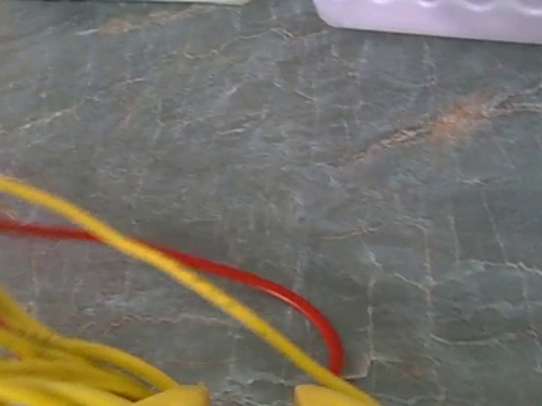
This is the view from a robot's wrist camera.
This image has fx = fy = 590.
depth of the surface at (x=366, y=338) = 145 mm
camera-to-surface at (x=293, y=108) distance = 193 mm
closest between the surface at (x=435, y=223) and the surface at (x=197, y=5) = the surface at (x=435, y=223)
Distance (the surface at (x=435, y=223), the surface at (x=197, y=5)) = 146 mm
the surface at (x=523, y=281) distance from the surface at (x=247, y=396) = 73 mm
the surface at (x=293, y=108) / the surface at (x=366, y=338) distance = 82 mm
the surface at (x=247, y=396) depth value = 149 mm
